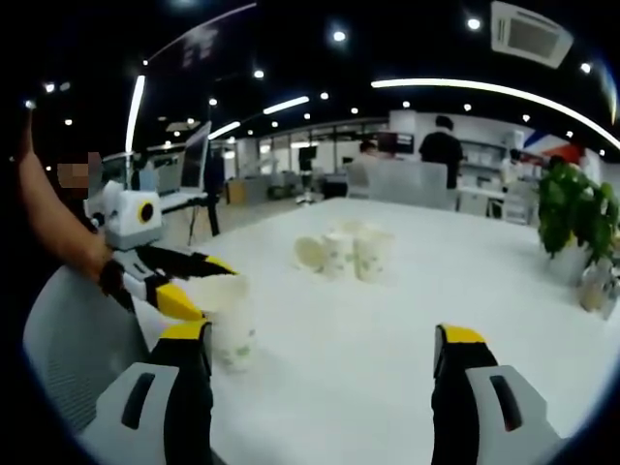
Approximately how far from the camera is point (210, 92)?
2.978 metres

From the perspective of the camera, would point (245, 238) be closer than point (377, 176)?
Yes

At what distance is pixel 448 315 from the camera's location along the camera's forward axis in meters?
0.258

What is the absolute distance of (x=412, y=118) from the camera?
13.652ft

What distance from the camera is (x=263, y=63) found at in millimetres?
2405

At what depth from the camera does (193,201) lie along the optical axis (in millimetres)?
548

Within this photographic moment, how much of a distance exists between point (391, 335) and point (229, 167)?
6.250 m

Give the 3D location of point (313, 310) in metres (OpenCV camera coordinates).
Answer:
(-0.010, 0.116, 0.303)

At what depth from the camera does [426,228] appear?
0.683 meters

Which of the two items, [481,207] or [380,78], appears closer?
[481,207]

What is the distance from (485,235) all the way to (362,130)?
5444mm

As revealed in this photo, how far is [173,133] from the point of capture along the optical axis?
14.457ft

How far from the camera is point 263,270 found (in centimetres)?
42.6

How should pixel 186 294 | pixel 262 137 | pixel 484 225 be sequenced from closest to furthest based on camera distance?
pixel 186 294
pixel 484 225
pixel 262 137

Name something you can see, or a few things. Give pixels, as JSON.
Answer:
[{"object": "potted plant", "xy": [573, 223]}]

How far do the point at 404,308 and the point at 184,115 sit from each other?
5703 mm

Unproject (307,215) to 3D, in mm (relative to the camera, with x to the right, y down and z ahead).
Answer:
(-52, -86, 881)

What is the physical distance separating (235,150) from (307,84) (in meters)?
2.993
